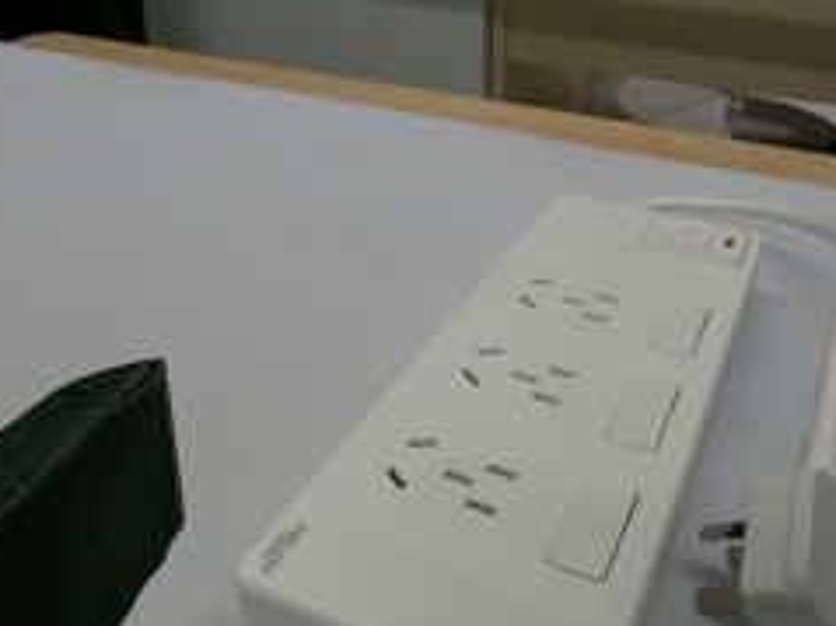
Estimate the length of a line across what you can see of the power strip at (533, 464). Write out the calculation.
Actual span ≈ 8.4 cm
Endpoints: (372, 411), (678, 513)
Apparent span = √((678 − 372)² + (513 − 411)²) = 323 px
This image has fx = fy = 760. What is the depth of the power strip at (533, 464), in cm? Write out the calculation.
Depth = focal length × actual span / apparent span = 760 × 8.4 / 323 = 19.8 cm
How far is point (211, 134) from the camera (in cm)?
44.2
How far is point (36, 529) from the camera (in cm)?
6.6
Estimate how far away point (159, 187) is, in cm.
38.5
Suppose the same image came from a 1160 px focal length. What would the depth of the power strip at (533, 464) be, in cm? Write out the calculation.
Depth = focal length × actual span / apparent span = 1160 × 8.4 / 323 = 30.2 cm
